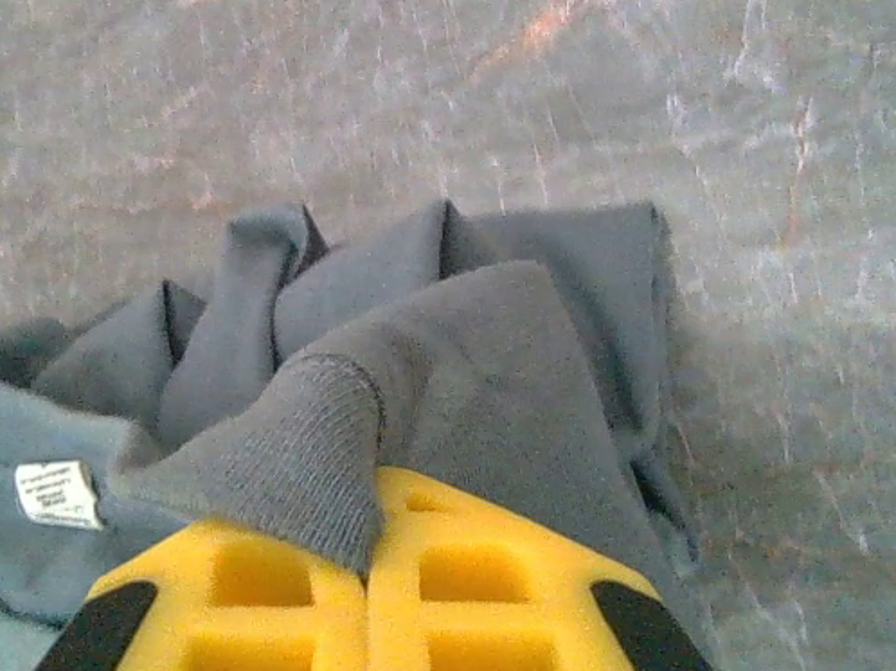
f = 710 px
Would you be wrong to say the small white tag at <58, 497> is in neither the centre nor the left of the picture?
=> yes
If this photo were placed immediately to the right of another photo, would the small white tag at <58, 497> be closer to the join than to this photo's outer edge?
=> yes
